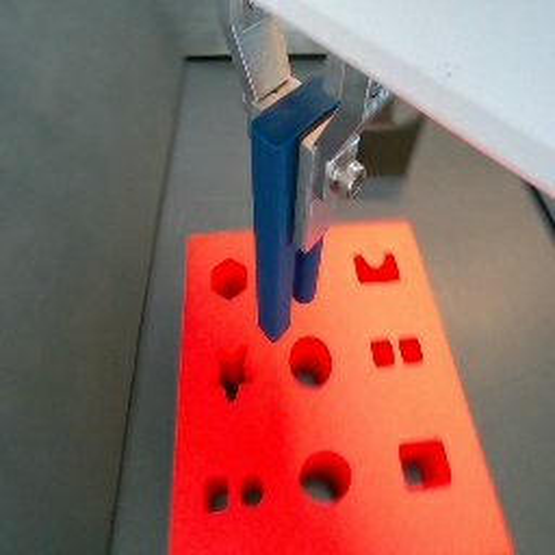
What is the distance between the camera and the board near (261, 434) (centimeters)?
about 25.8 centimeters

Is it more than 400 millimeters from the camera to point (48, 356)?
no

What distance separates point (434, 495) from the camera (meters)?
about 0.241 meters

